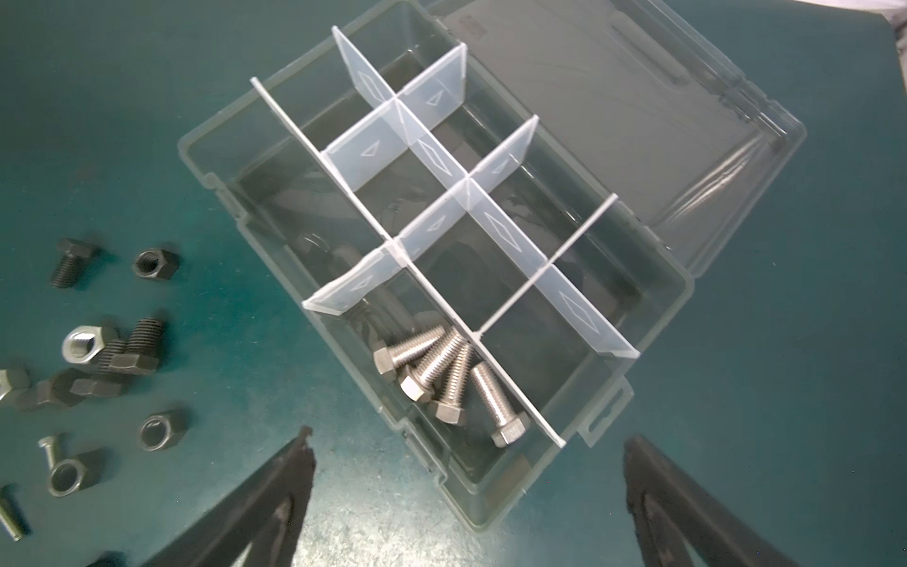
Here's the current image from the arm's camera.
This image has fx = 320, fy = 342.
To put a marker next to the silver nut located at (92, 337) on the side farthest from the lid, should it go on the right or left of the silver nut located at (92, 337) in the photo?
=> left
Would the lid appear on the right or left if this photo were shown mirrored?
=> left
Wiping the photo from its left edge toward its right edge, which gets reached sooner, the silver hex bolt located at (417, 379) or the silver nut located at (92, 337)?
=> the silver nut
